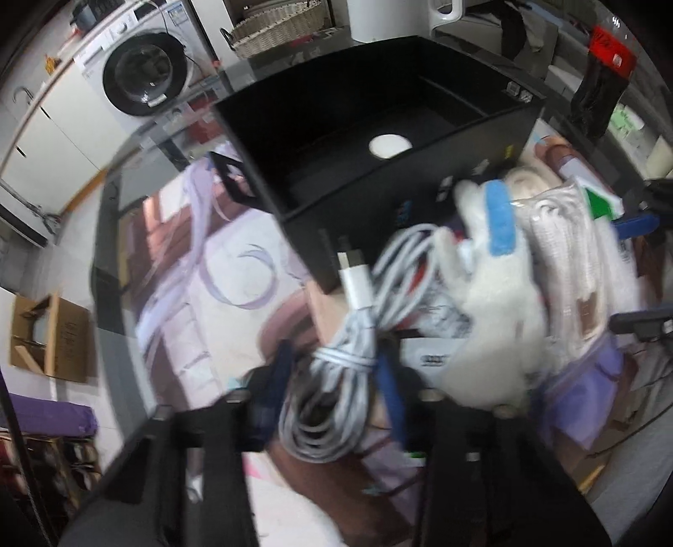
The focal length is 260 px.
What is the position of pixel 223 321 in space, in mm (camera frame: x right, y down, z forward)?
(-69, 26, 149)

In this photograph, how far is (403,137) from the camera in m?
0.176

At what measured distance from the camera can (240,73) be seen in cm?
31.9

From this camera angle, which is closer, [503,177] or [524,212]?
[524,212]

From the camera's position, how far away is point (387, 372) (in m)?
0.095

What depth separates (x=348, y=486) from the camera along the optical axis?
4.12 inches

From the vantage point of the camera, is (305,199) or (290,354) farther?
(305,199)

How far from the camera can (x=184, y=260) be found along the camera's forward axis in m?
0.172

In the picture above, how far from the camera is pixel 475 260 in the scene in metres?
0.097

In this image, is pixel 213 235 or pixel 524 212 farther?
pixel 213 235

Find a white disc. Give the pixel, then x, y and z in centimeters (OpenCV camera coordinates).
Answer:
[389, 146], at (4.1, -9.9, 17.1)

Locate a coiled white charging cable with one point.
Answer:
(332, 404)

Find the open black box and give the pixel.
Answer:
(379, 202)

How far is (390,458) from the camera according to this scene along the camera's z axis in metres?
0.108

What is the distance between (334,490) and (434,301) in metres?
0.113

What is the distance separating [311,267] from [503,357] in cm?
8.5

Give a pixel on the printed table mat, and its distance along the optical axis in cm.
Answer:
[202,269], 16.5 cm

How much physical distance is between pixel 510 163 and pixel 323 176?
13.6 cm

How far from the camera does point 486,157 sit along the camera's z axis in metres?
0.109

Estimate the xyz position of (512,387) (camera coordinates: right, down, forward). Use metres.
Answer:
(0.063, 0.038, 0.070)

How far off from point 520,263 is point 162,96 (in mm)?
1410
